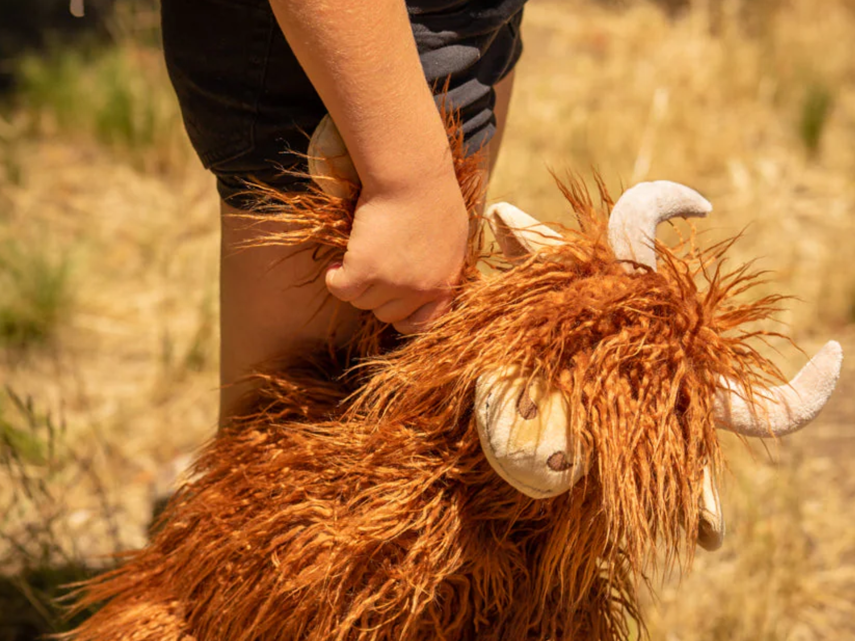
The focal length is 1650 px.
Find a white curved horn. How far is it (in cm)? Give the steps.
Location: (782, 399)
Opposite edges: (720, 427), (842, 366)
Apparent size = √((842 - 720)² + (427 - 366)²) = 136 px
Physical size ≈ 6.1 cm
Distance = focal length · physical size / apparent size = 1650 · 6.1 / 136 = 74.0 cm
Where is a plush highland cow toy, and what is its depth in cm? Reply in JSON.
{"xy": [441, 518], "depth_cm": 76.1}
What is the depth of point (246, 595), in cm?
80.1
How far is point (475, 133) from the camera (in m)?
0.83
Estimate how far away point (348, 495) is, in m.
0.78
